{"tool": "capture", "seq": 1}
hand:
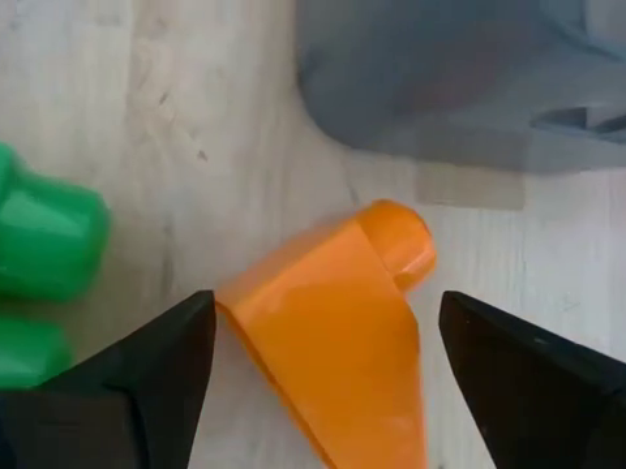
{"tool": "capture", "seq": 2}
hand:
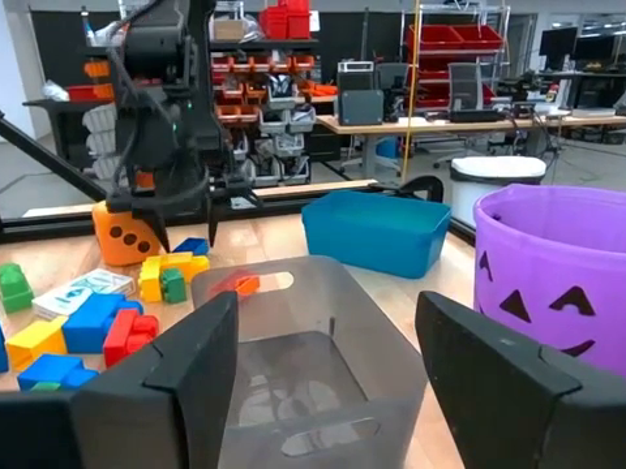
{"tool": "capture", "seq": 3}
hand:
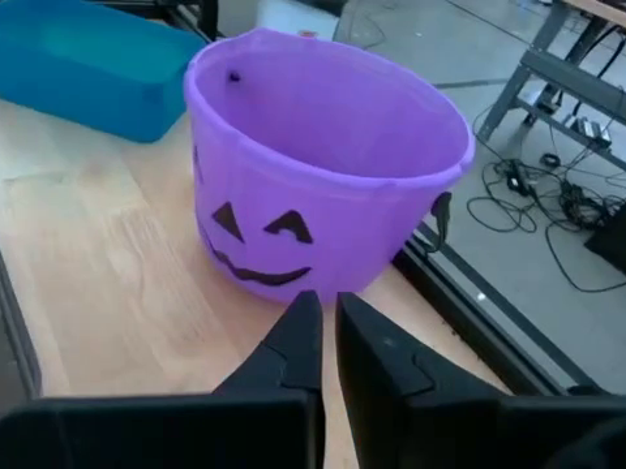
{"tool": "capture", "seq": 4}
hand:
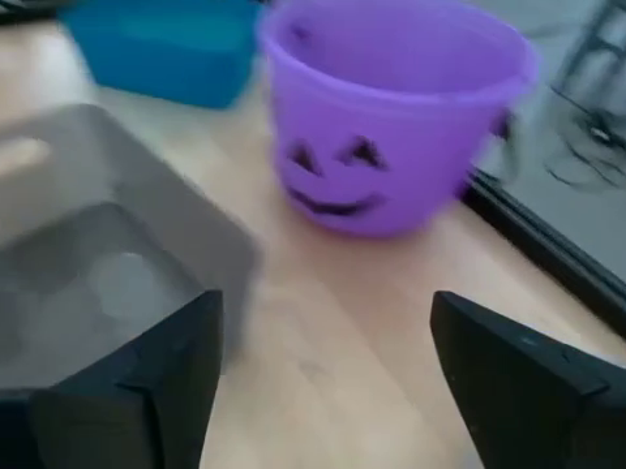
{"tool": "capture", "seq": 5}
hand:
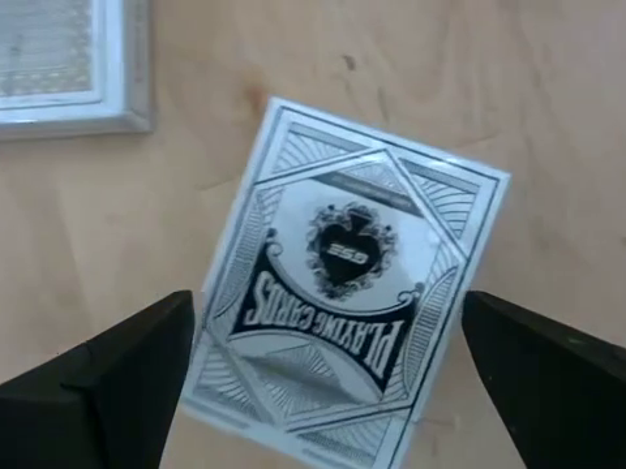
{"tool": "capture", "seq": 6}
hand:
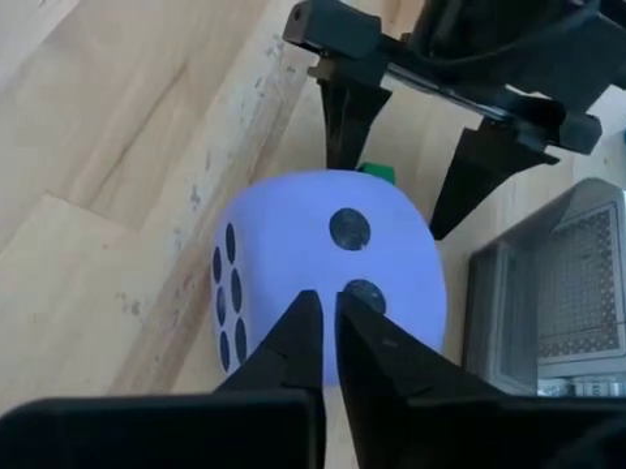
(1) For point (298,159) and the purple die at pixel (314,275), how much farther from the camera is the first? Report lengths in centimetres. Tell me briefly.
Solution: Something like 11.6 centimeters.
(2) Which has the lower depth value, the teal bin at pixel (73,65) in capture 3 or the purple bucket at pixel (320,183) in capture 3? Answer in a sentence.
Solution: Pretty sure it's the purple bucket.
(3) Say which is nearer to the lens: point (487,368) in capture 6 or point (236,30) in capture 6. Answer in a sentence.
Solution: Point (487,368) in capture 6 is nearer.
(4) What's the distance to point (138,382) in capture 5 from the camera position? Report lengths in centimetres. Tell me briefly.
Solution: 7.4 centimeters, roughly.
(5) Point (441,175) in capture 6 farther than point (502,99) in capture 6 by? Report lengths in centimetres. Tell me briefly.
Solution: Around 7.3 centimeters deeper.
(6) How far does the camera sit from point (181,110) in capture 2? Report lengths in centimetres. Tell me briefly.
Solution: Roughly 45.8 centimeters from the viewpoint.
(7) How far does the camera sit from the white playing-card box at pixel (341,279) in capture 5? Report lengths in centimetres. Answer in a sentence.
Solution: The white playing-card box at pixel (341,279) in capture 5 sits about 11.5 centimeters away.
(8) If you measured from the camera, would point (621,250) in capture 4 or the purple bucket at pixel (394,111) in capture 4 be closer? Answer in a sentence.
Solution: The purple bucket at pixel (394,111) in capture 4 is closer to the camera.
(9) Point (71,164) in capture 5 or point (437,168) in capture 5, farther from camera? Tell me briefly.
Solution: Point (71,164) in capture 5.
